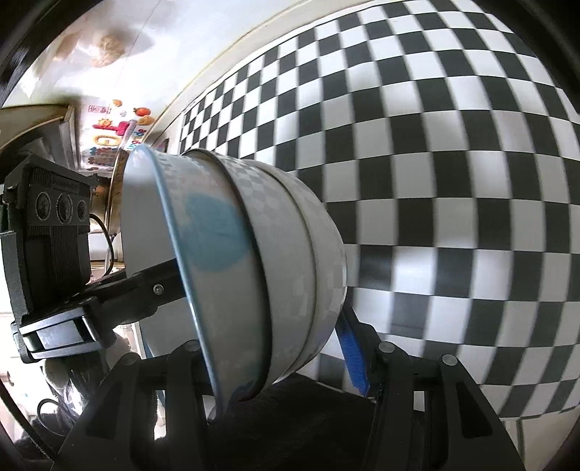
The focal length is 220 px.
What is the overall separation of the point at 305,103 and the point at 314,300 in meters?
0.26

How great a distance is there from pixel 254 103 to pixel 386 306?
33.7 centimetres

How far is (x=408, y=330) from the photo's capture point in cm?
17.1

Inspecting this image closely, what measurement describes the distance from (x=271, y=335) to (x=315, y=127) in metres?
0.24

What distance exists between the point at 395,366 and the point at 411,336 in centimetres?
13.9

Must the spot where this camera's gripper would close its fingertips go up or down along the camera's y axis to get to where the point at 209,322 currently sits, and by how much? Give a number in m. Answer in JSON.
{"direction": "up", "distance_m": 0.019}

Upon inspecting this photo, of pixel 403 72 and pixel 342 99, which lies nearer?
pixel 403 72

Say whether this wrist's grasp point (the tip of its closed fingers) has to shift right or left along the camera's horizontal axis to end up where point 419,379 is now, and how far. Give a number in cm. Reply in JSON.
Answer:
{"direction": "right", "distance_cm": 4.3}

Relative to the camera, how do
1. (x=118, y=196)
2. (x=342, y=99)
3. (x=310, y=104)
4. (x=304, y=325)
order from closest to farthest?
(x=304, y=325), (x=342, y=99), (x=310, y=104), (x=118, y=196)

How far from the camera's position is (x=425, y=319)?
161mm

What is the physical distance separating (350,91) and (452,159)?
0.441ft

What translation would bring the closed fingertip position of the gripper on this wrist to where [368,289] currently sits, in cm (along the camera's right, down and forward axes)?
(7.4, 0.3, 6.8)

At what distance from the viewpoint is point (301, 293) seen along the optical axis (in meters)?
0.07

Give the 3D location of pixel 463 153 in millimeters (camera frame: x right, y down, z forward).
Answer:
(147, -79, 134)

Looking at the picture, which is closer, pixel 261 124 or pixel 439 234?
pixel 439 234

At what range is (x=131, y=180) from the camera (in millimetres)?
87

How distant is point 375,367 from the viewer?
6.4 centimetres

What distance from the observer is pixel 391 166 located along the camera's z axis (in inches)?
7.06

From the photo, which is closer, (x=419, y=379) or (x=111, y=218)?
(x=419, y=379)

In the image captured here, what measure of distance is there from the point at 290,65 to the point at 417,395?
43.9 centimetres

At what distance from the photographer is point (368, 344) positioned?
0.245ft

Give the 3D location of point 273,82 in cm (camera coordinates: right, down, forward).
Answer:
(-2.3, -25.1, 27.3)

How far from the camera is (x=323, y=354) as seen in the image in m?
0.23

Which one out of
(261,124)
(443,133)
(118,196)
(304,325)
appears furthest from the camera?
(118,196)

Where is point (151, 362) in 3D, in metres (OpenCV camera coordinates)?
(-0.049, 0.041, 0.062)

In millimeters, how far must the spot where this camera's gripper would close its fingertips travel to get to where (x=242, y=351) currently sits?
74

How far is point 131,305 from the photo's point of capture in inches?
3.04
